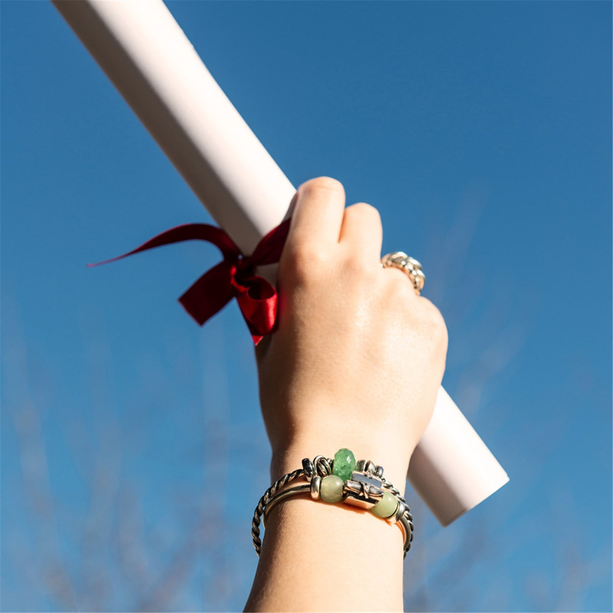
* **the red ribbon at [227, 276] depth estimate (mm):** 479
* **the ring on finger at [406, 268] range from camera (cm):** 45.9
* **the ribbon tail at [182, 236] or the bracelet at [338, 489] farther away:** ribbon tail
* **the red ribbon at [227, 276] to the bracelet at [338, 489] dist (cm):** 14.4
